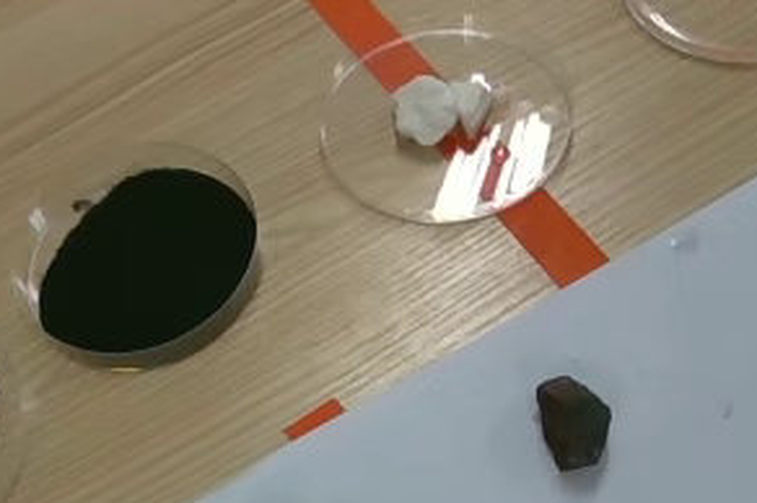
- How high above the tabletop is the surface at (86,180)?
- ~0.0 cm.
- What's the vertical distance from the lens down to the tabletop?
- ~29.4 cm.
